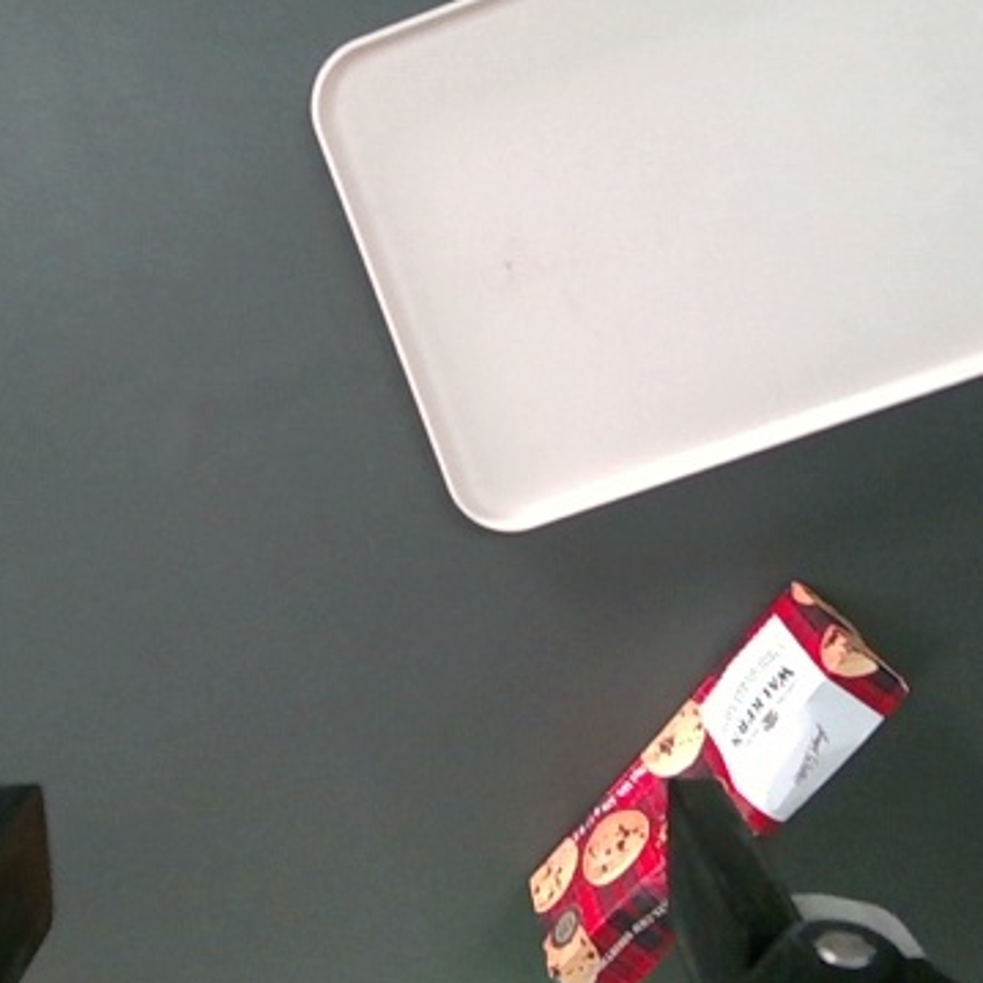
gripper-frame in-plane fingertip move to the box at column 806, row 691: Right: 200 mm, down: 127 mm.
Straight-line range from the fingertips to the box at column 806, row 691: 413 mm.
